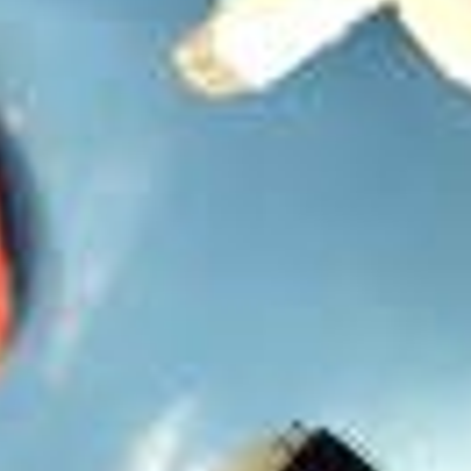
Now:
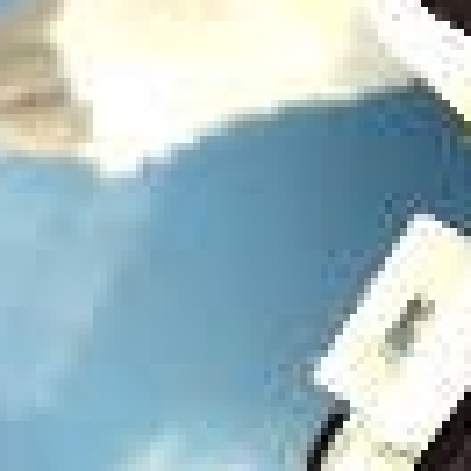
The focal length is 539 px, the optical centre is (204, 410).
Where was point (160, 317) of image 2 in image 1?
[183, 138]
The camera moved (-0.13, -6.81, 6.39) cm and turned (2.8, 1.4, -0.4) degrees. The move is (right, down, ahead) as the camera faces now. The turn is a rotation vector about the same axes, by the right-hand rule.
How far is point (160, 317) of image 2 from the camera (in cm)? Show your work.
In image 1: (183, 138)
Lens distortion: too large to triangulate
Depth: about 12.4 cm
